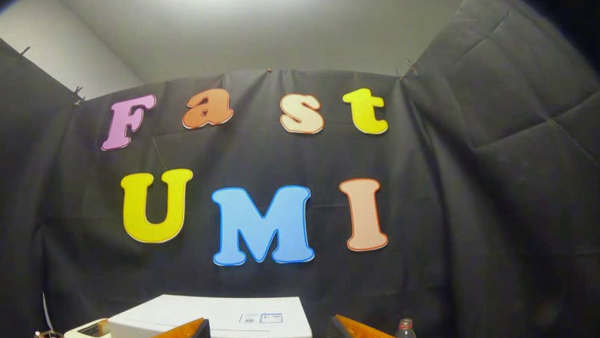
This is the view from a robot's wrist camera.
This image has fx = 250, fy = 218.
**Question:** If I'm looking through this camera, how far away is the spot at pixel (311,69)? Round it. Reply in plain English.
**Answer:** About 1.17 m from the camera.

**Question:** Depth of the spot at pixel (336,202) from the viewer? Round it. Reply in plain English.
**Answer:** 0.85 m, roughly.

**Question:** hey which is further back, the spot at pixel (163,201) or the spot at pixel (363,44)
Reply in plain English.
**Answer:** the spot at pixel (363,44)

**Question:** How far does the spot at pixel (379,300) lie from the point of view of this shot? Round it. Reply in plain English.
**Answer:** Its depth is about 0.70 m.

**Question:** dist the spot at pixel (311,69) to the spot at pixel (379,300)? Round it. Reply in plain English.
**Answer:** They're about 1.17 m apart.

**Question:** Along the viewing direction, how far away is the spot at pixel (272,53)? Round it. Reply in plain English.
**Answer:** About 2.17 m from the camera.

